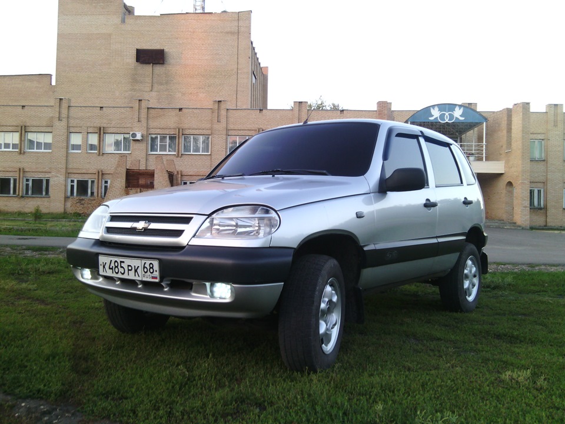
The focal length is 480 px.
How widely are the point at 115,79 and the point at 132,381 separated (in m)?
47.0

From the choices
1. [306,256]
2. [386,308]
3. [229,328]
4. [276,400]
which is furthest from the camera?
[386,308]

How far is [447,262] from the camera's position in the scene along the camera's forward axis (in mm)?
4789

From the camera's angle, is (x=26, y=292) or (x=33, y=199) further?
(x=33, y=199)

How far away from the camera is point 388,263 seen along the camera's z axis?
3.79 meters

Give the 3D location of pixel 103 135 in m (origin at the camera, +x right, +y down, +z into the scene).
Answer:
(-14.46, -6.17, 38.59)

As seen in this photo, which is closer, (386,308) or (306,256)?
(306,256)

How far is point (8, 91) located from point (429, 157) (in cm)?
5419

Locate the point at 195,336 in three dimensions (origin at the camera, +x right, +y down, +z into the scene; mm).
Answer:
(-712, 1021, 3912)

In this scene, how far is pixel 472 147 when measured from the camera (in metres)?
40.2

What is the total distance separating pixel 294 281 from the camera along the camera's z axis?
2.92 metres

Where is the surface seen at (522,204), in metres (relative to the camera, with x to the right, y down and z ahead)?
(17.78, -0.59, 35.34)

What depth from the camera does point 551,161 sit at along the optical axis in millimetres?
37594

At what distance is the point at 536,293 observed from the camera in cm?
632

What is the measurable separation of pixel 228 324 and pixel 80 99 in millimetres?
47874

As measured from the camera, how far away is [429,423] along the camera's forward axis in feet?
7.50

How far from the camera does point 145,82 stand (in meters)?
45.2

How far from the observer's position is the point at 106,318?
14.6ft

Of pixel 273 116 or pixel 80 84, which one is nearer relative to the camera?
pixel 273 116

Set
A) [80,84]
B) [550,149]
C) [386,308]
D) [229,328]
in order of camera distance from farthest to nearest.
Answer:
[80,84]
[550,149]
[386,308]
[229,328]

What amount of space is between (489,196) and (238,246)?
4108 cm

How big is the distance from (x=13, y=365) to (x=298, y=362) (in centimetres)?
181

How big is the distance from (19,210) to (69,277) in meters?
37.2
